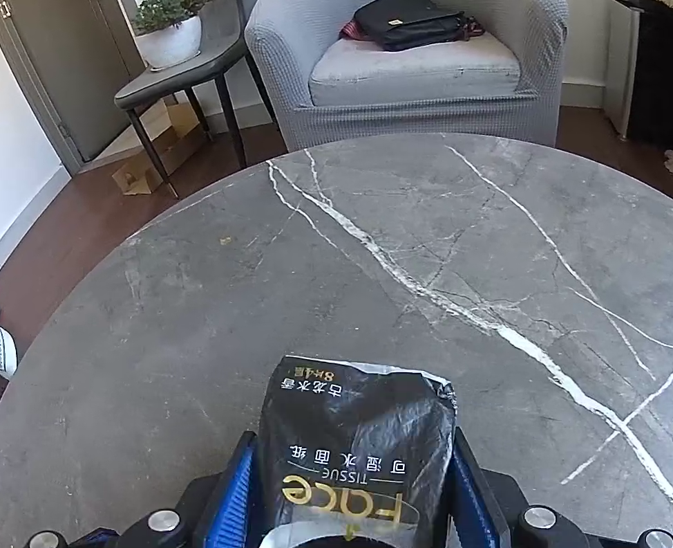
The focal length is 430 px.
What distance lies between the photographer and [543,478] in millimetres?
122

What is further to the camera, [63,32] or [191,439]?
[63,32]

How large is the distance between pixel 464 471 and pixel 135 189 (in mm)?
1726

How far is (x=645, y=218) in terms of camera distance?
196 mm

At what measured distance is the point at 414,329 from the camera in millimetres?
180

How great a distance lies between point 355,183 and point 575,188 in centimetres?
13.9

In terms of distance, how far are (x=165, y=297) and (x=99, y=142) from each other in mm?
2457

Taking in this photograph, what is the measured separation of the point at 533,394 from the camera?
0.478 feet

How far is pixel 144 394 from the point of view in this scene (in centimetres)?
18.8

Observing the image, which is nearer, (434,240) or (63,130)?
(434,240)

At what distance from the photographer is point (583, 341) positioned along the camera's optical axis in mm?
156

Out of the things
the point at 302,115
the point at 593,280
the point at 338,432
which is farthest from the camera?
the point at 302,115

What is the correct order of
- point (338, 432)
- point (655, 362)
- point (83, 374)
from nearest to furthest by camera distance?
point (338, 432)
point (655, 362)
point (83, 374)

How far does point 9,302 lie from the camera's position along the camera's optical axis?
1.319 meters

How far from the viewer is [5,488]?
162 millimetres

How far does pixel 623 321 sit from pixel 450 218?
10.7cm

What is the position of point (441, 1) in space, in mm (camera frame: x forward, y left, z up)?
(1037, -293, 815)

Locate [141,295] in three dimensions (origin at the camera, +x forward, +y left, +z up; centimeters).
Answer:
(24.1, 11.9, -1.0)

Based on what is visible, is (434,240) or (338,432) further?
(434,240)

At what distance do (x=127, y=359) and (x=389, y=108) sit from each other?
0.852m

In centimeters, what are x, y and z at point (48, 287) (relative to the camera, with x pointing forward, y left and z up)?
(128.7, 104.5, -1.5)

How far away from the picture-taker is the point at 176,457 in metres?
0.160

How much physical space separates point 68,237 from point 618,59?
2138mm
